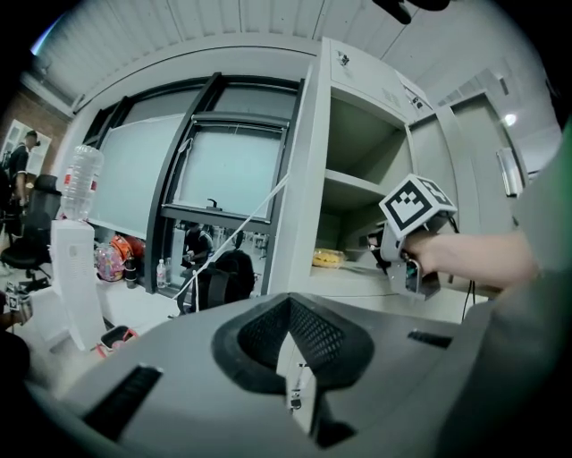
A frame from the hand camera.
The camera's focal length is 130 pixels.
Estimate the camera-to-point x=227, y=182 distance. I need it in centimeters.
93.1

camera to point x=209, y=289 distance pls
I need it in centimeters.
52.0

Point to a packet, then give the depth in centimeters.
x=329, y=258, 28.8 centimetres

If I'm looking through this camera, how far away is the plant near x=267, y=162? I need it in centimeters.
not in frame

